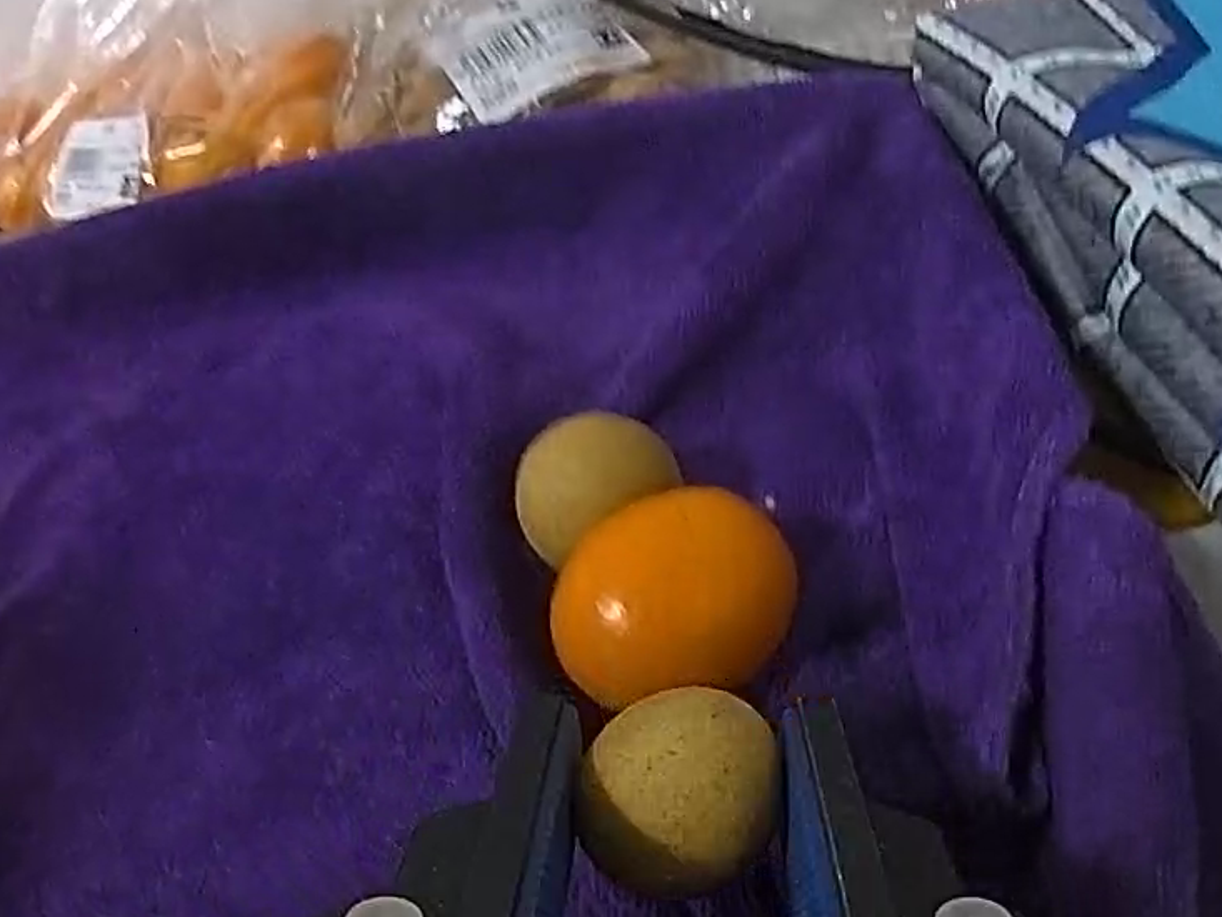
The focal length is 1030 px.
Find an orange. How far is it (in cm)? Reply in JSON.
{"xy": [681, 594], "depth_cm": 13.9}
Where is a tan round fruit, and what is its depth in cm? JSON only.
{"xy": [681, 774], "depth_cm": 10.8}
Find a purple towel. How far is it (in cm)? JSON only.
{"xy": [209, 442], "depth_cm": 21.9}
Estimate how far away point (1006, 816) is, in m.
0.118
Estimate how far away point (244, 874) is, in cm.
14.4
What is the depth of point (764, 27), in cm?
25.7
